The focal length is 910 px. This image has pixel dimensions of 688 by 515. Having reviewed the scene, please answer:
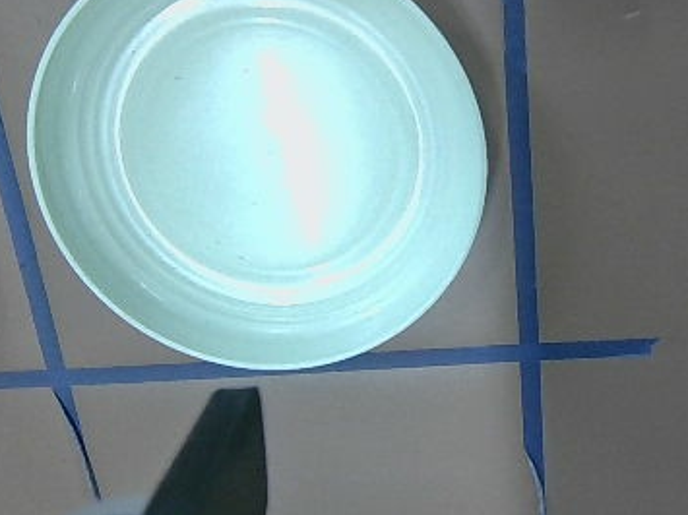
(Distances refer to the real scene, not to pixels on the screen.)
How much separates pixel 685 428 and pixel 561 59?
7.99 inches

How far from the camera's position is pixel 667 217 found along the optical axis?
1.328 ft

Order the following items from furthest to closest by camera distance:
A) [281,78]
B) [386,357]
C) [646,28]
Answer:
[386,357] → [281,78] → [646,28]

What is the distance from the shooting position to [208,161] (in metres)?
0.418

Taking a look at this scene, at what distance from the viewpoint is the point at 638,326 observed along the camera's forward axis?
16.92 inches

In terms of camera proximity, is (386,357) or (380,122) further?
(386,357)

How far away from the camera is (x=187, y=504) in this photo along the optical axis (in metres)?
0.116

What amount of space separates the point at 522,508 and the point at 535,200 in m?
0.175

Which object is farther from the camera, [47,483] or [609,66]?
[47,483]

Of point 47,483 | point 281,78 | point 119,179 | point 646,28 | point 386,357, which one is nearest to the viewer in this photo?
point 646,28

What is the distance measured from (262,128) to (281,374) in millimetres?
130

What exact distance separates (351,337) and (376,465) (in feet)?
0.297

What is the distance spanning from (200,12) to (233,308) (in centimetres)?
13.8

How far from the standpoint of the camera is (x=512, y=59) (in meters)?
0.385

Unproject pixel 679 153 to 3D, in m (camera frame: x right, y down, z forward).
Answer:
(0.150, -0.046, 0.391)

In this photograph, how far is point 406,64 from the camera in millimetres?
382

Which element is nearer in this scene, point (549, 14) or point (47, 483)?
point (549, 14)

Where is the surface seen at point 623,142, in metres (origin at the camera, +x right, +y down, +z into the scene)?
(0.125, -0.051, 0.393)

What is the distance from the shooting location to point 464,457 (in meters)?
0.475

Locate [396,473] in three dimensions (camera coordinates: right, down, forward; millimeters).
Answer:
(28, 112, 484)

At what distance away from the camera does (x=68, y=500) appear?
519mm

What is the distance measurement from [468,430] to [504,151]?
0.151 meters

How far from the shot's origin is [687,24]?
0.367m
